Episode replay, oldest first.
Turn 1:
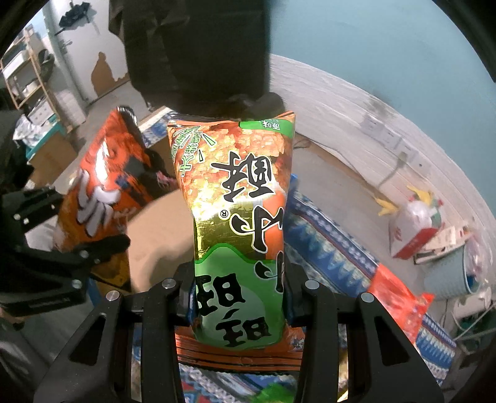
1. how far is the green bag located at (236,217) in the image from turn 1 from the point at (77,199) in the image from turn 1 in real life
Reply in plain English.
Close to 5.3 inches.
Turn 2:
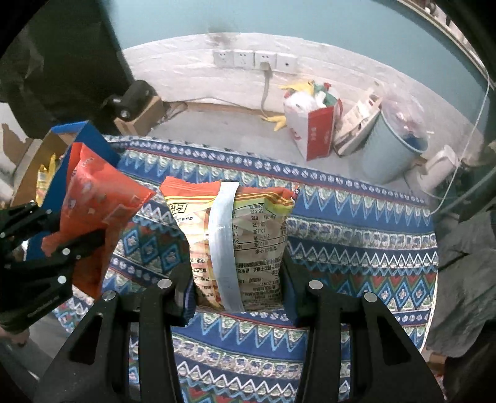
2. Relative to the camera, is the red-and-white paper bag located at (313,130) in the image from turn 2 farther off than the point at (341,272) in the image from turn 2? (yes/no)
yes
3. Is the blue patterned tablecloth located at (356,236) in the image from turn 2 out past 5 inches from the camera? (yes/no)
yes
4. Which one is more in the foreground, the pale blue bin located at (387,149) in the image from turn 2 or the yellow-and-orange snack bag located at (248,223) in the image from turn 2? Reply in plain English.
The yellow-and-orange snack bag, by the look of it.
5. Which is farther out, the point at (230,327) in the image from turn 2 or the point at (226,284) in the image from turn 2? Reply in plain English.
The farther one is the point at (230,327) in the image from turn 2.
